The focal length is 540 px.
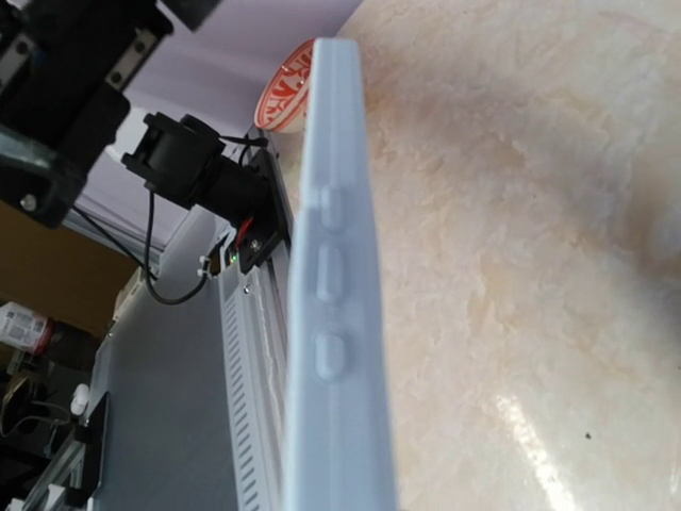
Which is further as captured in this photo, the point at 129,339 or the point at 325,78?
the point at 129,339

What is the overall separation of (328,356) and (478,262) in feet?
0.86

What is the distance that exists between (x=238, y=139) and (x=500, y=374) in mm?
546

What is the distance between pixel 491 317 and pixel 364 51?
0.40 m

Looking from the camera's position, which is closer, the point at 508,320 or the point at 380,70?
the point at 508,320

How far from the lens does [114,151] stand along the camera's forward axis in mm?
522

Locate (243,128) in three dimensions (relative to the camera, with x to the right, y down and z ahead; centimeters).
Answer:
(-13.6, -18.9, 78.6)

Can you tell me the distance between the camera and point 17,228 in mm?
1442

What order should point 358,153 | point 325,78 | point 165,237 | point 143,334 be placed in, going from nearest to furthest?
1. point 358,153
2. point 325,78
3. point 143,334
4. point 165,237

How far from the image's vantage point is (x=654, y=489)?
0.596ft

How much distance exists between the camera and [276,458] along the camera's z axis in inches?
14.85

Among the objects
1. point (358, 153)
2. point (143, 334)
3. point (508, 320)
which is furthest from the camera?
point (143, 334)

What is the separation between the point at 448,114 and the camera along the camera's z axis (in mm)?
405

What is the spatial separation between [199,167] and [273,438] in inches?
11.08

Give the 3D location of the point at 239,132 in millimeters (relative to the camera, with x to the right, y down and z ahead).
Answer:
(-142, -183, 790)

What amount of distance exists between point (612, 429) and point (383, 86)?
391 mm

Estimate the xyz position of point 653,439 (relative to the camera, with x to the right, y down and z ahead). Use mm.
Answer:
(126, 73, 191)

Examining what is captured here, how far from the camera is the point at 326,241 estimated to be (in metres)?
0.08

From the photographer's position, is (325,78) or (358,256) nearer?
(358,256)

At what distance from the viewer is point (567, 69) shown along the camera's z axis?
1.050 ft

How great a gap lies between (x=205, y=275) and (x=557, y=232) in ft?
1.50

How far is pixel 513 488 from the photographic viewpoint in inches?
9.08

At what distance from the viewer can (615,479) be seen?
0.642 feet
